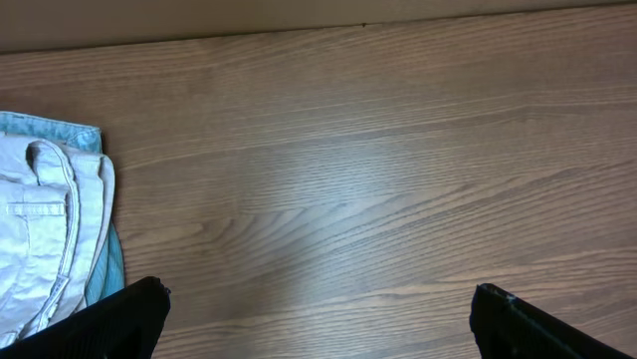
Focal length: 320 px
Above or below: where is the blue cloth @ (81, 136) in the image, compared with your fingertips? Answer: Above
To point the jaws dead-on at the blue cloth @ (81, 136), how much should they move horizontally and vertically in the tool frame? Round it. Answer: Left 28 centimetres; down 4 centimetres
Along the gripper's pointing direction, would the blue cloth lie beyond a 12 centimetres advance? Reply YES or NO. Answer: YES
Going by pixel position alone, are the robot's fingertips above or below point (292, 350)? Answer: Above
